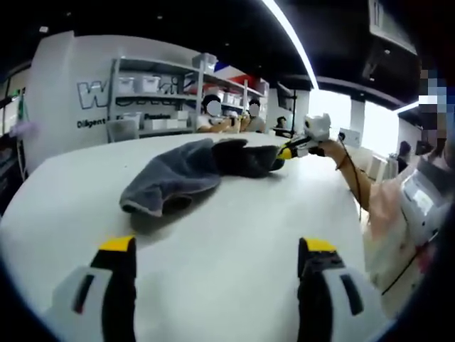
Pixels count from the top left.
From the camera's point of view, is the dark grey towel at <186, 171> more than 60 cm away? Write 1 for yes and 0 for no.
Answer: 0
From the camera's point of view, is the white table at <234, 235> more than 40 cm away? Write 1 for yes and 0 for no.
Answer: 0
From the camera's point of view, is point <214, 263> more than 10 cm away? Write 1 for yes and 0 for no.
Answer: 1
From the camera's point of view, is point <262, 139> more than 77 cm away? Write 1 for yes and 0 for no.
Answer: 1
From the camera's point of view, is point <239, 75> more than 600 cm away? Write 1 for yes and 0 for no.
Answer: 0
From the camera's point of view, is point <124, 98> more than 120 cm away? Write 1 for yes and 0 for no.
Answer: 1
